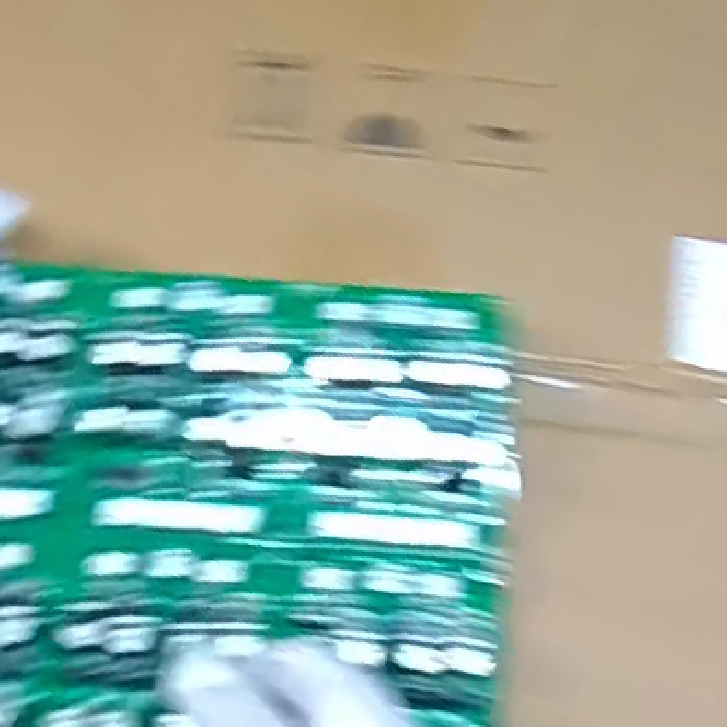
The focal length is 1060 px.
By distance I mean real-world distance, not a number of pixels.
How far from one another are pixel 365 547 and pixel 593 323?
12.2 cm

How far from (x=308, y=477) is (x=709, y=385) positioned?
0.149 meters

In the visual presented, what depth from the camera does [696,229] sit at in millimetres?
404

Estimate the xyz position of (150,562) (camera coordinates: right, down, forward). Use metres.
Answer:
(-0.069, 0.064, 0.346)

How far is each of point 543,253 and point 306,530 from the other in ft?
0.463

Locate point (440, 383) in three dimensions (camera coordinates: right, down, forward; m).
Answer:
(0.025, 0.006, 0.348)

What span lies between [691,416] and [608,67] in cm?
14.4

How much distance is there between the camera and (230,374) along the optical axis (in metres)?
0.345

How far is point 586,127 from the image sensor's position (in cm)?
41.4

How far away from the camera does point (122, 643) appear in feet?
1.069

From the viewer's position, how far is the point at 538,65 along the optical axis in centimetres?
42.3

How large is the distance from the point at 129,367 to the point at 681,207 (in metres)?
0.215

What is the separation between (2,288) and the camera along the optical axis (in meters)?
0.359

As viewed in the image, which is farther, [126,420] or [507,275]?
[507,275]

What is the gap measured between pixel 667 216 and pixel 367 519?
165 millimetres

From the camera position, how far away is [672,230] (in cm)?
40.4

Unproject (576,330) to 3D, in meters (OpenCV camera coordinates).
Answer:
(0.079, -0.013, 0.397)

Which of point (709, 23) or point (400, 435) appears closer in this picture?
point (400, 435)

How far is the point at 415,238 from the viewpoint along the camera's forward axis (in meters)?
0.413

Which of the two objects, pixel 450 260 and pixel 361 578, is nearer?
pixel 361 578

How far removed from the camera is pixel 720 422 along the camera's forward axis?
0.378m
